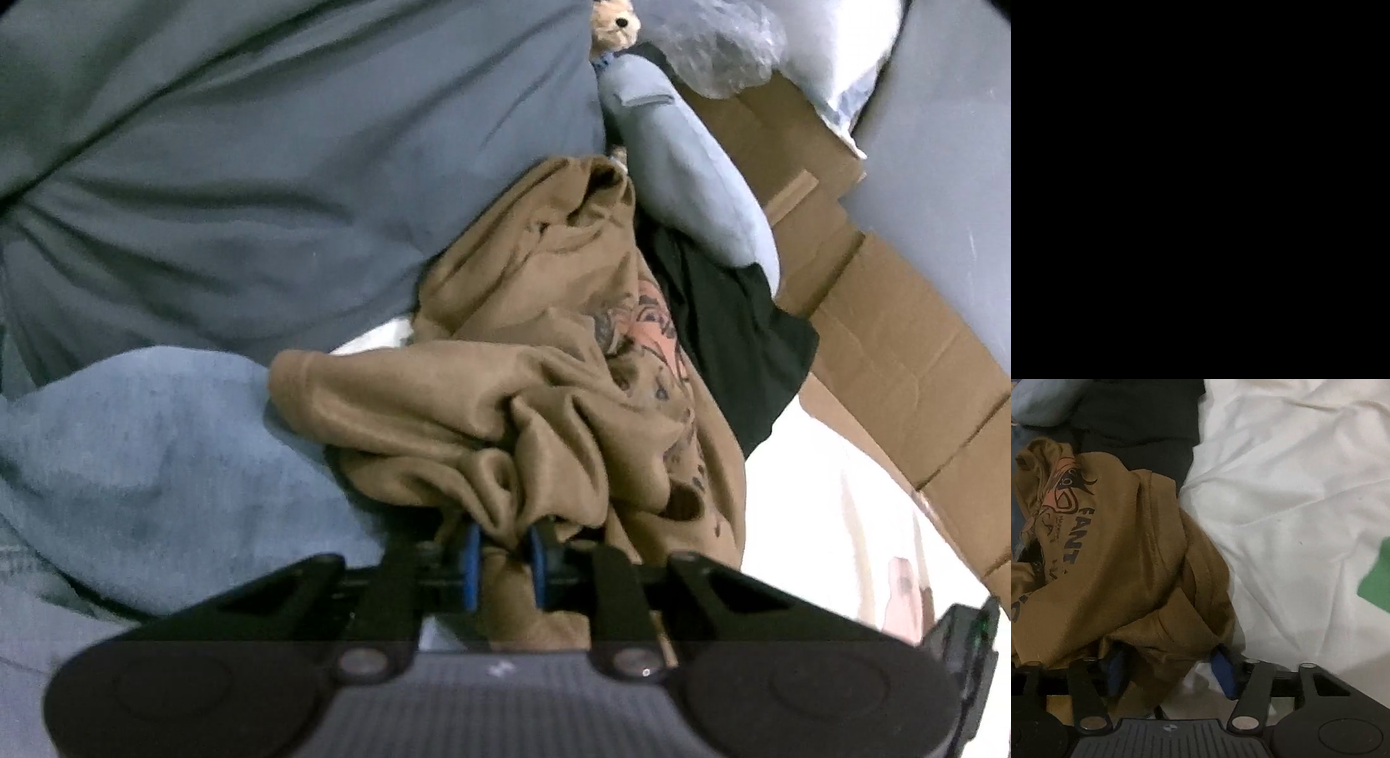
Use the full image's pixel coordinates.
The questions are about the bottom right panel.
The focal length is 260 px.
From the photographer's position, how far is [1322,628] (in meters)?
0.097

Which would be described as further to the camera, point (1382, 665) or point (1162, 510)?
point (1162, 510)

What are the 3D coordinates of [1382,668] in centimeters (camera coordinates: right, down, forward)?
(6.9, 3.5, 7.3)

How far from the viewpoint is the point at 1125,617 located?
0.124 meters

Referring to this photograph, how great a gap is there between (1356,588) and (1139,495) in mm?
116

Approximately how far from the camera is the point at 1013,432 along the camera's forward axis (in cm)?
26.6

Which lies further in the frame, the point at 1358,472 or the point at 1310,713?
the point at 1358,472

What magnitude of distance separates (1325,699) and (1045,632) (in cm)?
12.1

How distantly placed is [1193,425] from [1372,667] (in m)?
0.197

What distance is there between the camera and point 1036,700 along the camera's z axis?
54mm

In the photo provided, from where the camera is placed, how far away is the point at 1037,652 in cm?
10.2

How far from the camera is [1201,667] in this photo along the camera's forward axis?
13.1 cm

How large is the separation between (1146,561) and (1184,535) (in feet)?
0.081

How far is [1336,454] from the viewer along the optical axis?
11.4 cm

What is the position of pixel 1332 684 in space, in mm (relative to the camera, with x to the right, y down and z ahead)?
(49, 40, 77)

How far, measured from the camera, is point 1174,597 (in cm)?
13.0

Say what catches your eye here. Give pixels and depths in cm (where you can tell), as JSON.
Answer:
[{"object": "black garment", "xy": [1147, 404]}, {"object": "brown shirt", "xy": [1112, 559], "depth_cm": 12.4}, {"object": "white sheet", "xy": [1313, 473], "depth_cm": 12.2}]

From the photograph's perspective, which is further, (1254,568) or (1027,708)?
(1254,568)
